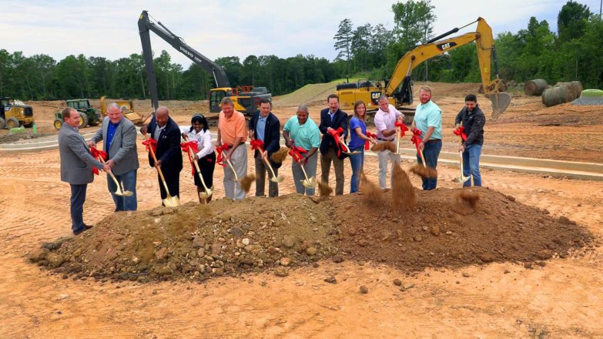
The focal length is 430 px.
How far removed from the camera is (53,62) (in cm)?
5678

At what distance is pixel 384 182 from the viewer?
6.41 metres

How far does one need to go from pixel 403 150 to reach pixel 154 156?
23.4ft

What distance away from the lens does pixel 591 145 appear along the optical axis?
10.8m

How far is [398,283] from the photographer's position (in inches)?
160

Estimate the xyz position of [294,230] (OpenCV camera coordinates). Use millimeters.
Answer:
(-84, 702, 4930)

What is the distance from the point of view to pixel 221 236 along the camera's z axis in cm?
473

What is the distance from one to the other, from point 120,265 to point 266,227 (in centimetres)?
161

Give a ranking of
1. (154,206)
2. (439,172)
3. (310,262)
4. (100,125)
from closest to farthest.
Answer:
(310,262) → (154,206) → (439,172) → (100,125)

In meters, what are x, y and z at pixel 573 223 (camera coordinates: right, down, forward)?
(3.45, 0.68, 5.38)

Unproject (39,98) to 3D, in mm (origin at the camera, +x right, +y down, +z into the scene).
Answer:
(-31631, -8544, 51438)

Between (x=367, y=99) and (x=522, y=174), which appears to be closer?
(x=522, y=174)

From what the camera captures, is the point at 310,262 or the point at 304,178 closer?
the point at 310,262

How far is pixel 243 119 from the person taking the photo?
19.5 ft

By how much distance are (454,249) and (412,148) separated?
24.3 feet

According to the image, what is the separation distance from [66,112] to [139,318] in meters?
2.92

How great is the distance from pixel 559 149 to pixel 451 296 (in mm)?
8606

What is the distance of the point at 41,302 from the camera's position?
4.00 metres

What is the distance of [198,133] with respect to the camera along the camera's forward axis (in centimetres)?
598

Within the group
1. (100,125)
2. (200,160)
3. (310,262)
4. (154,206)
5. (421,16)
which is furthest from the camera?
(421,16)

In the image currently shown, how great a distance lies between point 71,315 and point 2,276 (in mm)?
1497

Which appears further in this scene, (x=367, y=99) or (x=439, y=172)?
(x=367, y=99)

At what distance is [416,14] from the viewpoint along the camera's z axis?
45.8 metres
